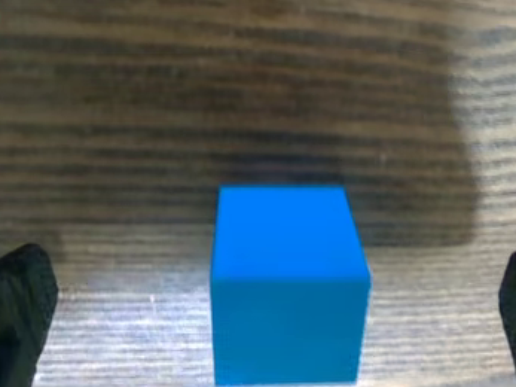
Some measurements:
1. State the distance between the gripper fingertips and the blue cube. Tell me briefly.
roughly 25 millimeters
